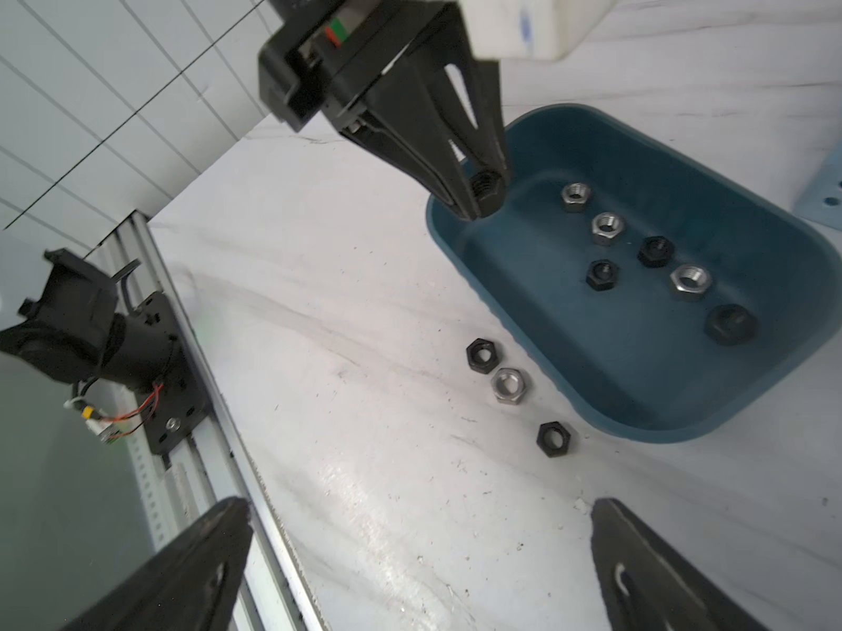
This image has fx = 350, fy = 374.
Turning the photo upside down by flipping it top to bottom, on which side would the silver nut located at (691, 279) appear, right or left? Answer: right
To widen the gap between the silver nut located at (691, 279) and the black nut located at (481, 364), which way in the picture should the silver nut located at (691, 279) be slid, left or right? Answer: right
